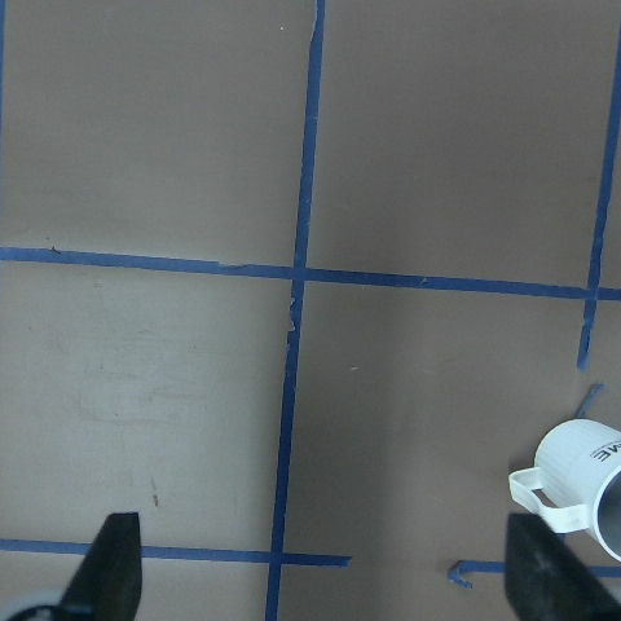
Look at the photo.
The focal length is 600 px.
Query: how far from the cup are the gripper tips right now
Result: Distance is 14.0 inches.
